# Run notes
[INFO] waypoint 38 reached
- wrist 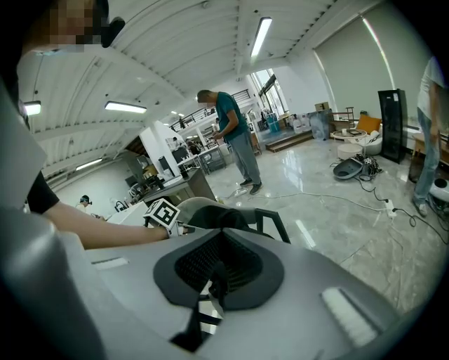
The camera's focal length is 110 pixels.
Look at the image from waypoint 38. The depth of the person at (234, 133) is 1.27 m.
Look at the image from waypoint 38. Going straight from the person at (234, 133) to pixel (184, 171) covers 0.77 m.
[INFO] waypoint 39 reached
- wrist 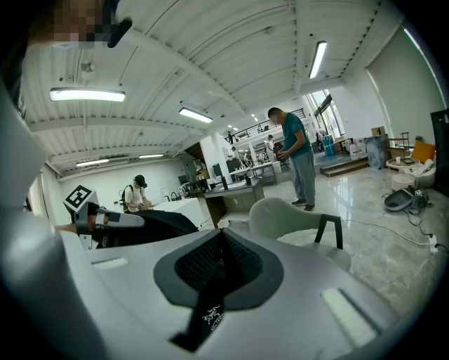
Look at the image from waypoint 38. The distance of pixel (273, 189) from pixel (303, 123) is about 3.00 m.
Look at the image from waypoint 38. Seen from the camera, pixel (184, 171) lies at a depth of 1.22 m.
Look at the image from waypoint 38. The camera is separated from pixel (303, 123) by 2.78 m.
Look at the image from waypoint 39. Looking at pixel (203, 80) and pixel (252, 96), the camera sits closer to pixel (203, 80).
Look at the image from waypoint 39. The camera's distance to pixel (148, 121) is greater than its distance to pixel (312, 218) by 1.87 m.
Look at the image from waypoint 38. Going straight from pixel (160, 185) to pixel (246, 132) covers 1.23 m.
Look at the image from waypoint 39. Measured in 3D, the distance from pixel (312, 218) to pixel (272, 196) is 2.24 m.
